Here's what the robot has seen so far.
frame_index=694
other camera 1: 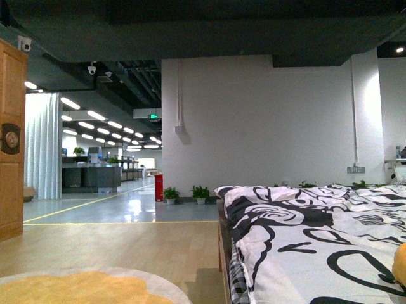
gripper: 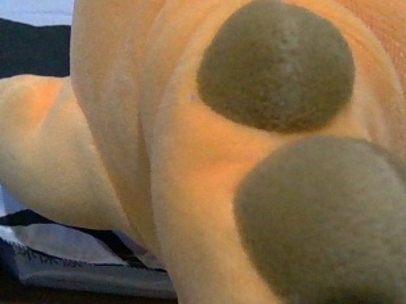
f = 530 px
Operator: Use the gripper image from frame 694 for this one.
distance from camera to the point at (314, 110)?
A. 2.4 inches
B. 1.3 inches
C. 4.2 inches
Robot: A. 2.4 inches
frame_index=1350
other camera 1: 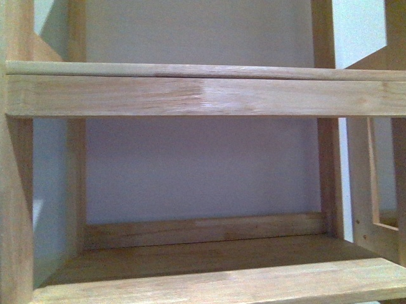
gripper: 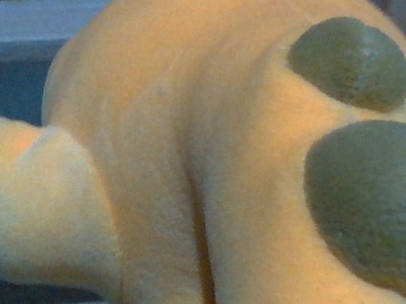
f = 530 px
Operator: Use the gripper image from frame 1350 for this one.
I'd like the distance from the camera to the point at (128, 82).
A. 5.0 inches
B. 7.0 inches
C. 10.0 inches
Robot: A. 5.0 inches
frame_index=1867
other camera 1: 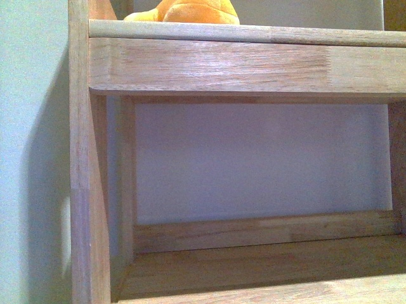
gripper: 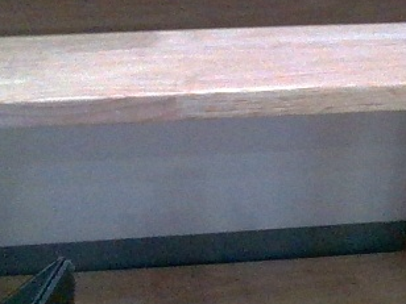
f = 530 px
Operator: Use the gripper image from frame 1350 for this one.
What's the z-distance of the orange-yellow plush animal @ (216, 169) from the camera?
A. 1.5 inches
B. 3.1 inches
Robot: B. 3.1 inches
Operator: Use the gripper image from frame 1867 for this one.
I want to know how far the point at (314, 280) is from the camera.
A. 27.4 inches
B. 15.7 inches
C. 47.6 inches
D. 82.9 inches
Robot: A. 27.4 inches
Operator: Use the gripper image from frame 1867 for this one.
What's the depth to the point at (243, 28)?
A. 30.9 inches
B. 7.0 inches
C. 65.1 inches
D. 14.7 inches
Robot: D. 14.7 inches
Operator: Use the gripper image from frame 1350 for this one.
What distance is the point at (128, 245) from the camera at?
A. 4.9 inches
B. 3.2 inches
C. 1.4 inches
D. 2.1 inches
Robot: A. 4.9 inches
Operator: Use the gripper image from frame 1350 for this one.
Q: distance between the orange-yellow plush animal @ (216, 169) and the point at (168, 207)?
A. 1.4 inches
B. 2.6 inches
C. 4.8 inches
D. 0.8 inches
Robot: A. 1.4 inches
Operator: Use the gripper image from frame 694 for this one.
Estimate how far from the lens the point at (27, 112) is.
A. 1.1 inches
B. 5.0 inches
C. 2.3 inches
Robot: B. 5.0 inches
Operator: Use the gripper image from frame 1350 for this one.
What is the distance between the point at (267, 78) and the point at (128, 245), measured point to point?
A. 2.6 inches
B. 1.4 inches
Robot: A. 2.6 inches
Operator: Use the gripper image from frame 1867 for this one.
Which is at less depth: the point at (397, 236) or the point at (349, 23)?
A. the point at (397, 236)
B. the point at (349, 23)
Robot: B. the point at (349, 23)
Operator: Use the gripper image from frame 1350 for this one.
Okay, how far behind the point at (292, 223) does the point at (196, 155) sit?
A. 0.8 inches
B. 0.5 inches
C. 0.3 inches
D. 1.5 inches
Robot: D. 1.5 inches
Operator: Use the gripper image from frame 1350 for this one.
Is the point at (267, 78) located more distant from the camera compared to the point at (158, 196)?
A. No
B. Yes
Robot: A. No
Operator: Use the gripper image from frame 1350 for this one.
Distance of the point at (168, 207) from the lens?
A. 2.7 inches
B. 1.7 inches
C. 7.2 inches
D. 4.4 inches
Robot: D. 4.4 inches
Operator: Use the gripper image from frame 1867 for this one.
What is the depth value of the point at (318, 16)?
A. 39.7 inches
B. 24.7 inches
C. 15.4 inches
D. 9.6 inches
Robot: C. 15.4 inches
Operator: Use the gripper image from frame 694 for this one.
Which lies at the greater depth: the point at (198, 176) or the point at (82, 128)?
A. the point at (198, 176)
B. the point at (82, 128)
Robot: B. the point at (82, 128)
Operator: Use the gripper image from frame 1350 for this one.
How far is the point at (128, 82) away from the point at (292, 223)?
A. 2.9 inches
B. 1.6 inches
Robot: A. 2.9 inches
